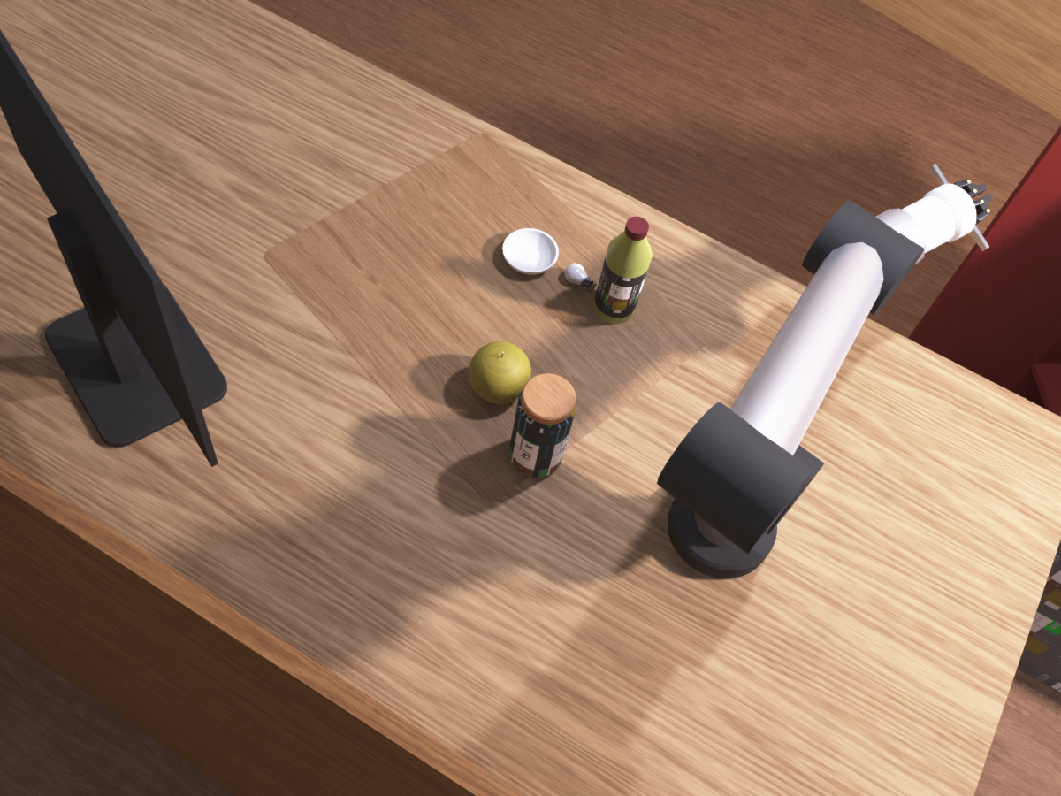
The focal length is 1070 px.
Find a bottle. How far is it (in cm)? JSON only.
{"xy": [623, 272], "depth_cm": 142.5}
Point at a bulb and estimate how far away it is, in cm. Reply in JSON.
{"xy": [579, 277], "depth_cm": 153.2}
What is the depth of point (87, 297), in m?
1.222
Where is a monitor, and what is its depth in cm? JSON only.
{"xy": [106, 287], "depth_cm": 124.2}
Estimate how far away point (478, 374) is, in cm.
138.4
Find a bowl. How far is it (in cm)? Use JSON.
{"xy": [530, 251], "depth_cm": 157.1}
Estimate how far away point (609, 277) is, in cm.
144.8
